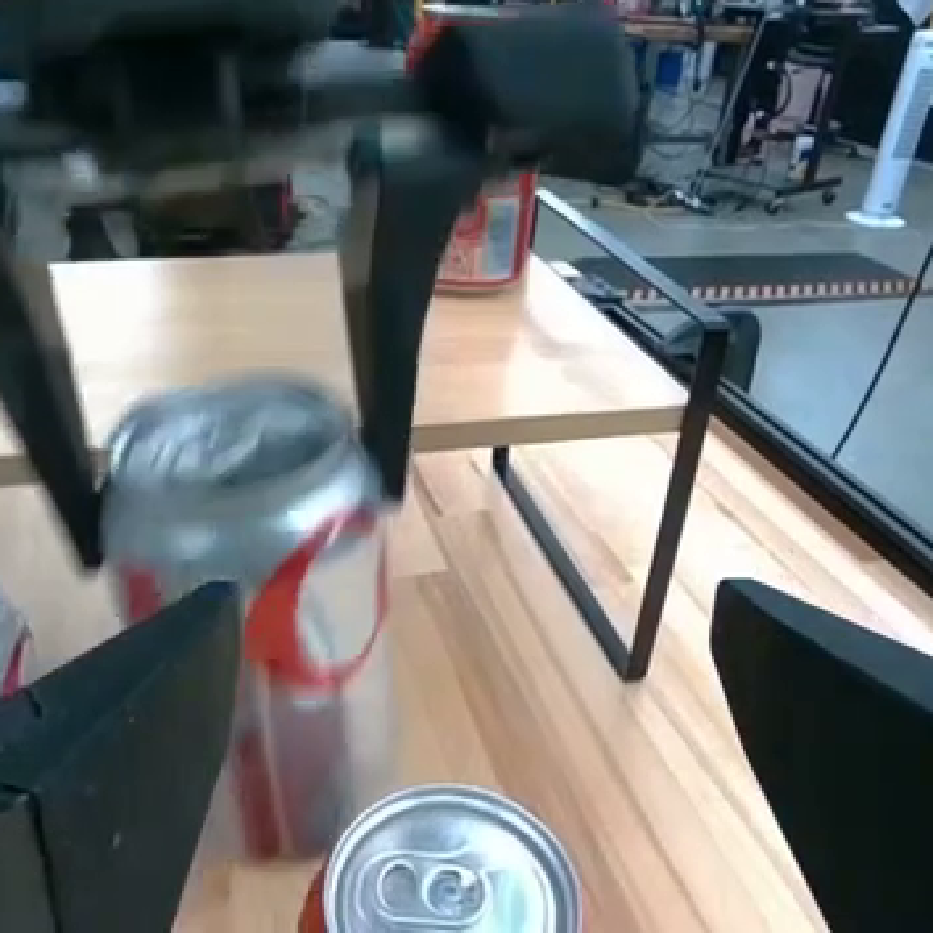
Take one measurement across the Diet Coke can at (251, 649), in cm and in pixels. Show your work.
Actual size ≈ 12.2 cm
Edges: (234, 384), (266, 857)
Size in pixels = √((266 − 234)² + (857 − 384)²) = 474 px
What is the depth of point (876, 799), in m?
0.075
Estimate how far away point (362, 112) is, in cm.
19.4
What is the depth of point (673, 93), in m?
4.970
